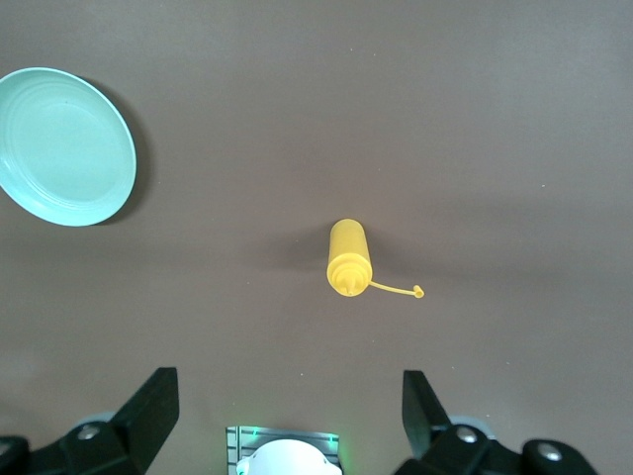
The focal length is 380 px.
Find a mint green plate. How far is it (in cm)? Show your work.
Pixel: (66, 145)
Opposite edges: (68, 73), (68, 225)
Apparent size = 225 − 73 = 152 px
True size ≈ 19.6 cm
Depth = focal length × true size / apparent size = 380 × 19.6 / 152 = 49.0 cm
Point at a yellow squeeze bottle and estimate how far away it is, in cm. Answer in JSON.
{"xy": [350, 272], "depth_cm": 39.3}
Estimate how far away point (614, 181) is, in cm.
49.6
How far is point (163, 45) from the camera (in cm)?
46.3
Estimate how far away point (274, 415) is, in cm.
65.1
